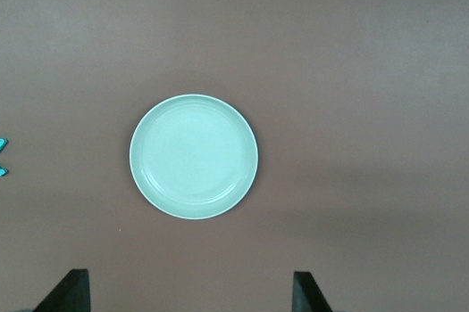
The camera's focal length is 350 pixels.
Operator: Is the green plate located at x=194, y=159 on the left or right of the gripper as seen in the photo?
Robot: left
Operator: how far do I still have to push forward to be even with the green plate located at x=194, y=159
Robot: 39.6 centimetres
